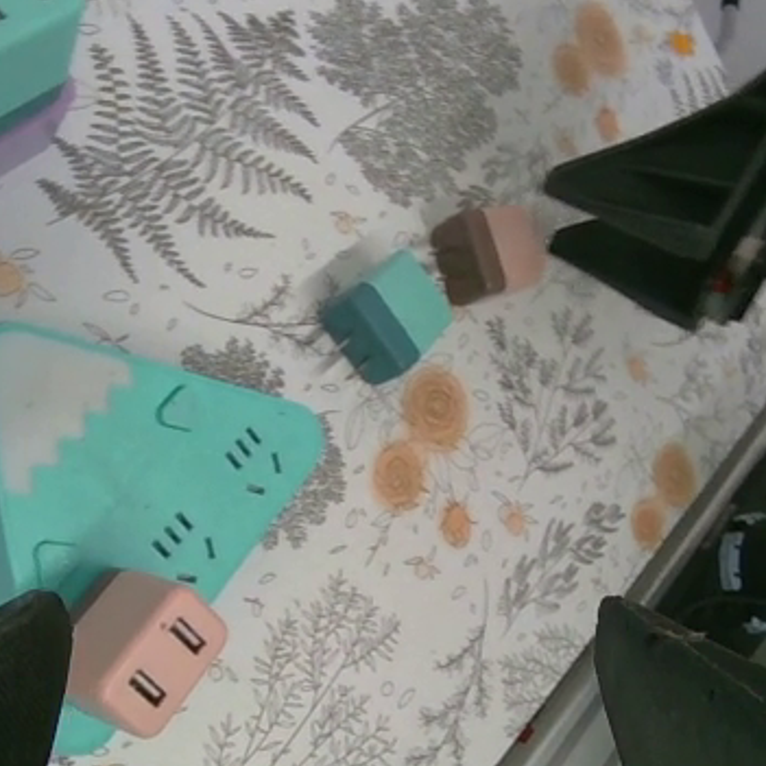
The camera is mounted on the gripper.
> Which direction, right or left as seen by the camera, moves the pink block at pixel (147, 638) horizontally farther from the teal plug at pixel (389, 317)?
Left.
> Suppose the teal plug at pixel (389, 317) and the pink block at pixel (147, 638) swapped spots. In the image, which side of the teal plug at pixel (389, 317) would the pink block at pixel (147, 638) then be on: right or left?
Right.
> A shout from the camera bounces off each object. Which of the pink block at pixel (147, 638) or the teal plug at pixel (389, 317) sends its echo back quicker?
The pink block.
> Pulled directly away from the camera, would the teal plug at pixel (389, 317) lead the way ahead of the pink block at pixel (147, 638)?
Yes.
